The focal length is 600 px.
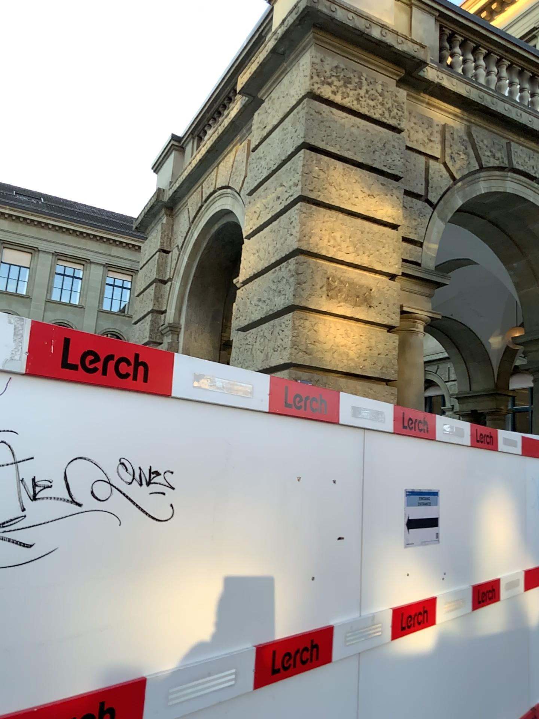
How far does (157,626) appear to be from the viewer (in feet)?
6.18

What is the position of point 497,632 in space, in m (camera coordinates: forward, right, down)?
(4.07, 1.56, 1.92)

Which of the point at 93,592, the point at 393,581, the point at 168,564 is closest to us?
the point at 93,592

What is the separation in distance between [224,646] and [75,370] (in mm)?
1132

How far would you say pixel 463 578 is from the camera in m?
3.71

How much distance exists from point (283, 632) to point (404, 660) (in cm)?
106

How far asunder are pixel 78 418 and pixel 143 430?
24 centimetres

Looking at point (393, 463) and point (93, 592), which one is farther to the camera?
point (393, 463)

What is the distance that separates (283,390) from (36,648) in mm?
1262

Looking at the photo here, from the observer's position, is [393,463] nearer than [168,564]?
No

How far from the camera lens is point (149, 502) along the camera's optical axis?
1.89 metres

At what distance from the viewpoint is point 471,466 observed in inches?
153

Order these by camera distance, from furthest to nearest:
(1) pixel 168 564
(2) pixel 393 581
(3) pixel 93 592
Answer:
(2) pixel 393 581 → (1) pixel 168 564 → (3) pixel 93 592

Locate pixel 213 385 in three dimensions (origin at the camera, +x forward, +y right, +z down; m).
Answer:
(2.14, -0.20, 0.12)

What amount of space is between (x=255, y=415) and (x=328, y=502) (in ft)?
2.07

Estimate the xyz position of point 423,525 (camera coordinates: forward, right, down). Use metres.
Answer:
(3.34, 0.87, 0.97)

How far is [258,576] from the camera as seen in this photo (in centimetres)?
226

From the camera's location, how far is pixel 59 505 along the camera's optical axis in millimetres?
1649

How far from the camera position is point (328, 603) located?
261cm

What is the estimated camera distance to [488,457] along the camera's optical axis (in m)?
4.11

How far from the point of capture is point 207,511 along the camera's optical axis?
2.08 m

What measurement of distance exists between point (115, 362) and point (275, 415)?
0.79 meters
